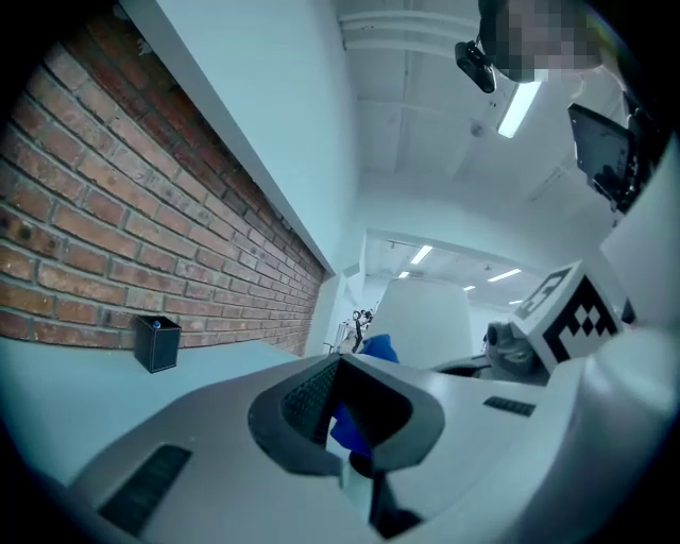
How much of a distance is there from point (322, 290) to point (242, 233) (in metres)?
1.26

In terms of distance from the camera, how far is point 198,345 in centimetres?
45.7

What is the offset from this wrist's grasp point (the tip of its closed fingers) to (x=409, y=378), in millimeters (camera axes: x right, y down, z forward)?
(27, -2, -43)

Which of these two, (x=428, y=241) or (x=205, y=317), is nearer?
(x=205, y=317)

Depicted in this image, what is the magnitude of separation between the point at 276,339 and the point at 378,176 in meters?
2.48

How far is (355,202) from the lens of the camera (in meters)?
2.08

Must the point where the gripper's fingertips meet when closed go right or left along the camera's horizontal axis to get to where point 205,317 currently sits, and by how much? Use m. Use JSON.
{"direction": "left", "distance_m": 0.502}

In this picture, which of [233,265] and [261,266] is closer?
[233,265]

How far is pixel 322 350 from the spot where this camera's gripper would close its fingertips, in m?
1.71

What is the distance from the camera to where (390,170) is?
2122mm

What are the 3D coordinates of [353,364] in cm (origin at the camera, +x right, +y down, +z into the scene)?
(0.9, 5.6, 9.1)

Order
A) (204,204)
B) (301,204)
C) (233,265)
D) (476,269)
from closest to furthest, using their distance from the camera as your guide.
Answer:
(204,204) < (233,265) < (301,204) < (476,269)

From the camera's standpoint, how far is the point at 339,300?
1916 mm

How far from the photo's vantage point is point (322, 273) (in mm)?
1776

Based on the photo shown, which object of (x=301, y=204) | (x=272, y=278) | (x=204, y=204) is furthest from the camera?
(x=272, y=278)

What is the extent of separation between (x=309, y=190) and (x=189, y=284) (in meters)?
0.72

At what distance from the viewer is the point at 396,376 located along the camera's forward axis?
72 millimetres

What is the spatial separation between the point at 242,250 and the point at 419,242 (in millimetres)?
2082

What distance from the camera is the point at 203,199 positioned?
40.3cm

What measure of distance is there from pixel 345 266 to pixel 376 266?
416.4 centimetres

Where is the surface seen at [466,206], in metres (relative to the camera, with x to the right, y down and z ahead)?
(1.856, -0.970, 1.848)

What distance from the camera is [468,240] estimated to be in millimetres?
1746

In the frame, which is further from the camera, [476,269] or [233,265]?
[476,269]

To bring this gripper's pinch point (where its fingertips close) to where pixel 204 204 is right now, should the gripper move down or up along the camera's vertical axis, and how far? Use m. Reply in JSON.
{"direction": "up", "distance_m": 0.281}

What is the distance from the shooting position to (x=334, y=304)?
1.74 metres

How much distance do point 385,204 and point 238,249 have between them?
1982 mm

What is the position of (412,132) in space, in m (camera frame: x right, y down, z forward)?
(0.951, -1.806, 1.539)
